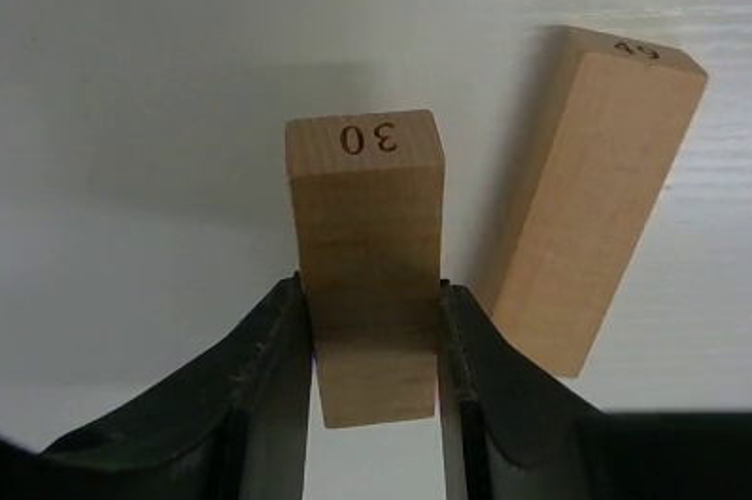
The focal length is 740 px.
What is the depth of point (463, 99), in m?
0.149
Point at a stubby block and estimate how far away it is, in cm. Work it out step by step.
Pixel: (611, 127)
Edge pixels: (518, 177), (644, 221)
Size in pixels = sqrt((644 - 518)**2 + (221 - 177)**2) = 133 px
Real size ~ 2.7 cm
Distance from the camera = focal length * real size / size in pixels = 740 * 2.7 / 133 = 15.0 cm
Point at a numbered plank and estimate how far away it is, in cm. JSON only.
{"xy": [367, 174], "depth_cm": 11.3}
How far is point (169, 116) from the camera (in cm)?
15.0
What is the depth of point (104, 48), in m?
0.143
